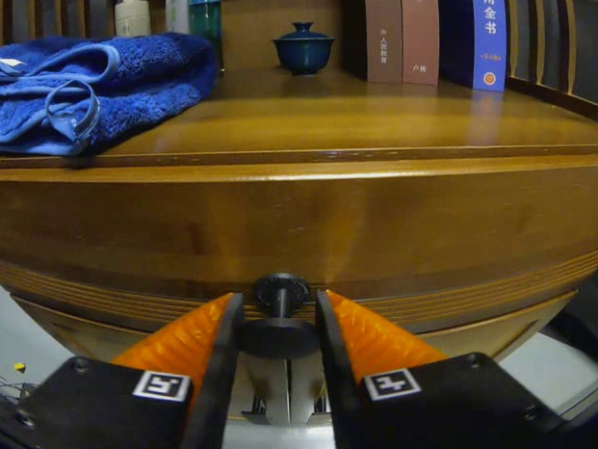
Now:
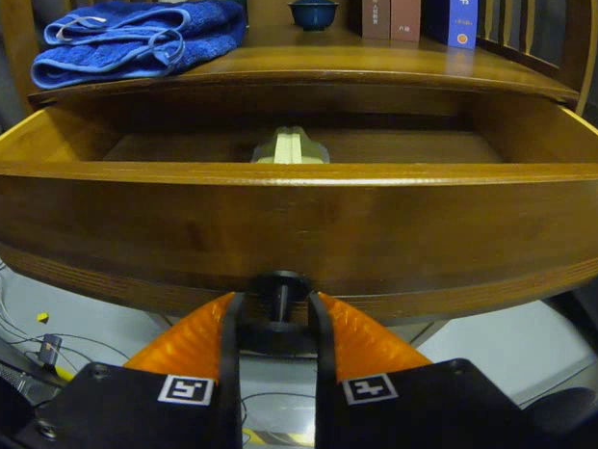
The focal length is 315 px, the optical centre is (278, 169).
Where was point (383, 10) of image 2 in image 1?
[393, 44]
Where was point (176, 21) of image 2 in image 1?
[100, 65]
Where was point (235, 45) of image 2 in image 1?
[198, 99]
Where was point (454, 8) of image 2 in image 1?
[479, 39]
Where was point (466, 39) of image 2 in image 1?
[494, 79]
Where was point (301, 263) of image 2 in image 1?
moved
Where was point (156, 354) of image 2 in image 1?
on the gripper
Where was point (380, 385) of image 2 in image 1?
on the gripper
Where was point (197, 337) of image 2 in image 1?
on the gripper
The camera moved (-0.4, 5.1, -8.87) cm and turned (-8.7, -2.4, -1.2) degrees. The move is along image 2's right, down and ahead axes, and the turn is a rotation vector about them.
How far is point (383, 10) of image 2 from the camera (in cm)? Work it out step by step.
Same point in image 1: (393, 44)
Lens distortion: too large to triangulate
Depth by eye ≈ 32.8 cm
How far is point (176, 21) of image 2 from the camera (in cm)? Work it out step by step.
Same point in image 1: (100, 65)
Lens distortion: too large to triangulate
Depth by eye ≈ 22.6 cm
